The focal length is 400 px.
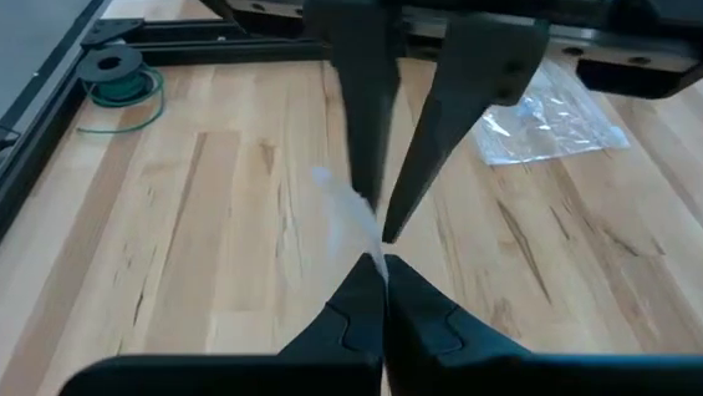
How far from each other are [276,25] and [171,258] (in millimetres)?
209

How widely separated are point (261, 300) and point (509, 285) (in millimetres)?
184

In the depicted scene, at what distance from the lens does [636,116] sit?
0.43 meters

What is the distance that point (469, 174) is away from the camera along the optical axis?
1.229 ft

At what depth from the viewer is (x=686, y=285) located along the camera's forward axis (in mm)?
302

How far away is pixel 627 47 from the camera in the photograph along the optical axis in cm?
13.0

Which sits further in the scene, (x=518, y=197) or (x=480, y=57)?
(x=518, y=197)

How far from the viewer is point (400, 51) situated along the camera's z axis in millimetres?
142

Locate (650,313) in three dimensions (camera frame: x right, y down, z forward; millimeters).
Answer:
(214, 83, 288)

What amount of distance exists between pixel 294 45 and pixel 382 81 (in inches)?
15.09

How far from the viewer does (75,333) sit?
0.901 feet

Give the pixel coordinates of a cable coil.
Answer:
[112, 77]

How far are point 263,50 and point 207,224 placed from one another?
9.80 inches

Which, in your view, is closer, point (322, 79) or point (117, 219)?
point (117, 219)

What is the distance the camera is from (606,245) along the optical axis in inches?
12.79

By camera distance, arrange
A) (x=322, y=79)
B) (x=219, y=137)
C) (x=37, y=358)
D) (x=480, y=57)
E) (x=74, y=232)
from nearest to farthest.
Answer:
(x=480, y=57), (x=37, y=358), (x=74, y=232), (x=219, y=137), (x=322, y=79)

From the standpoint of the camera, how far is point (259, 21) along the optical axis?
0.19 meters

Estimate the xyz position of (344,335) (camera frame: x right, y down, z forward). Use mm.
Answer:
(-1, 21, 63)
